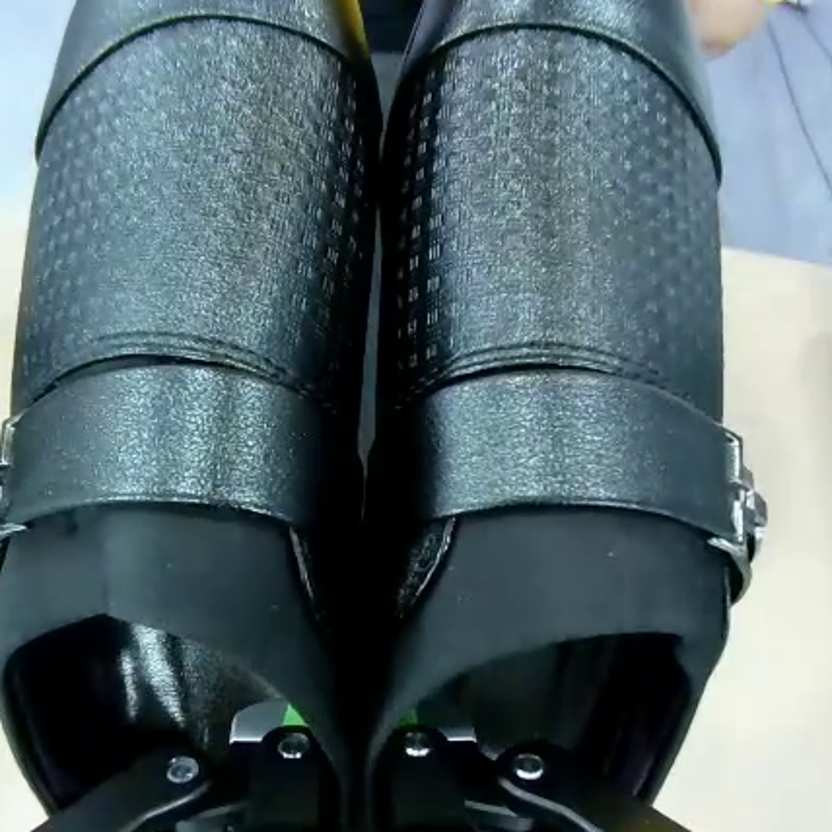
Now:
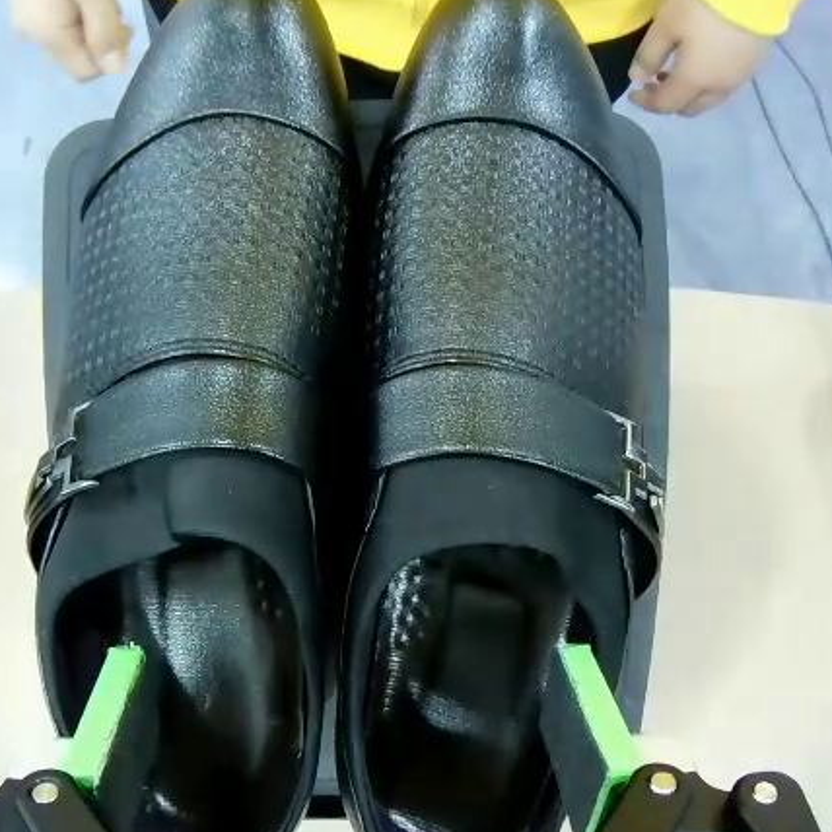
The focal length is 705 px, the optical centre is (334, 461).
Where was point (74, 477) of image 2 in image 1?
moved
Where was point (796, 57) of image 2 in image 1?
[823, 37]
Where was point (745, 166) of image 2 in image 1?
[767, 139]
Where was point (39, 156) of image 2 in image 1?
hidden
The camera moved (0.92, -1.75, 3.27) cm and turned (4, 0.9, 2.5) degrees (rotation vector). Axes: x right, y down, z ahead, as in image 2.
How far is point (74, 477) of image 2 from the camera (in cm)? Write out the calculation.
Same point in image 1: it moved, so can't triangulate
Estimated depth ≈ 14.5 cm
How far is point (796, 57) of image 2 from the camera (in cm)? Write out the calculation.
Same point in image 1: (823, 37)
Lens distortion: too large to triangulate
Estimated depth ≈ 118.6 cm
